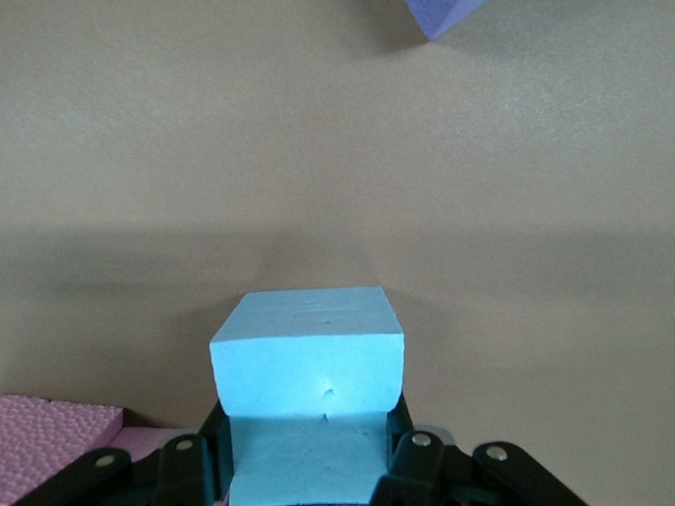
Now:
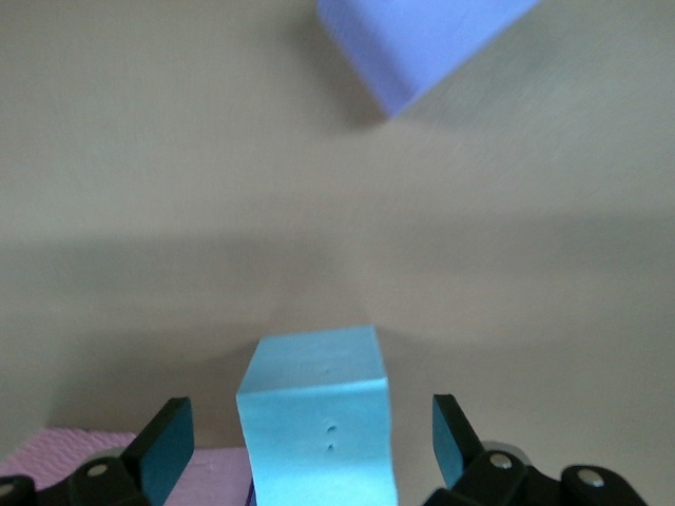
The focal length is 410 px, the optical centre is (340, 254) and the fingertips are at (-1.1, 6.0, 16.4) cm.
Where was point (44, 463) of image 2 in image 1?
out of view
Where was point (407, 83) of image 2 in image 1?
out of view
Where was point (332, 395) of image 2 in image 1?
[333, 345]
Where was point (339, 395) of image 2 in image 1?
[341, 345]
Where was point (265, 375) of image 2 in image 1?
[249, 324]
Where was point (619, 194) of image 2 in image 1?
out of view
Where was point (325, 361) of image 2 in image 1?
[325, 313]
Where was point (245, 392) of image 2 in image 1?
[221, 340]
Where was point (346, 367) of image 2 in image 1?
[351, 319]
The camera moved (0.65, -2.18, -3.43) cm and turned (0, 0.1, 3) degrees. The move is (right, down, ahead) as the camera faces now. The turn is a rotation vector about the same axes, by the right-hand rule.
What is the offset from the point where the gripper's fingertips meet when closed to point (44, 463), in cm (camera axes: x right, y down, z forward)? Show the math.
In image 1: out of view, so can't triangulate
Estimated depth ≈ 21.9 cm
Right of the camera ≈ -16.0 cm
Down from the camera ≈ 11.3 cm
From the fingertips = (right, down, depth) - fingertips = (-16.0, 11.3, 21.9) - (-1.1, 6.0, 16.4) = (-14.9, 5.3, 5.5) cm
Is that point where the fingertips would close? no
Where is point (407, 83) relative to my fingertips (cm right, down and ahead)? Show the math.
In image 1: out of view, so can't triangulate
Estimated depth ≈ 14.4 cm
Right of the camera = (x - centre x) · depth / focal length = (407 - 340) · 14.4 / 410 = 2.4 cm
Down from the camera = (y - centre y) · depth / focal length = (83 - 254) · 14.4 / 410 = -6.0 cm
From the fingertips = (right, down, depth) - fingertips = (2.4, -6.0, 14.4) - (-1.1, 6.0, 16.4) = (3.5, -12.0, -2.0) cm
Is that point where the fingertips would close? no
